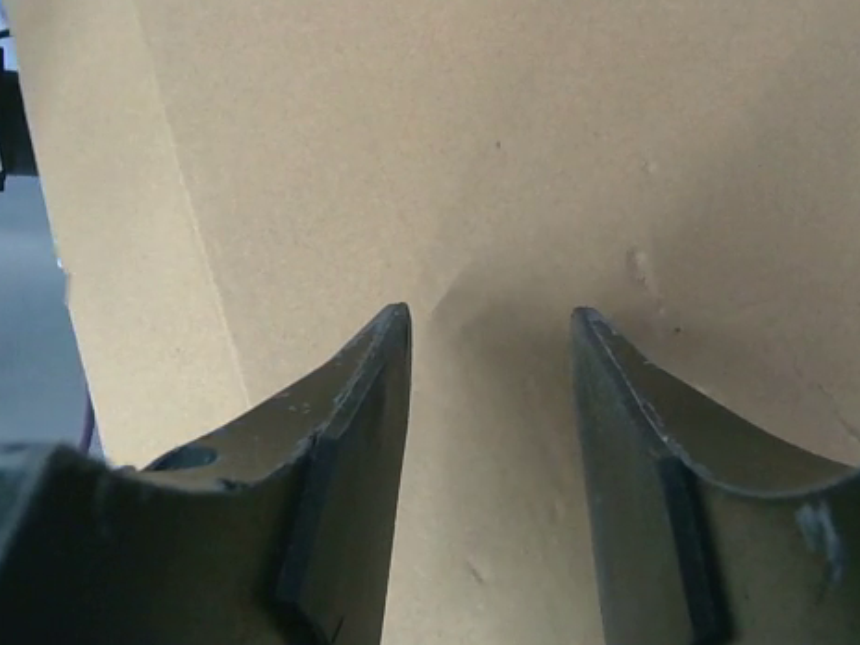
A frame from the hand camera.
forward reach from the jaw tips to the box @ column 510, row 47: 6 centimetres.
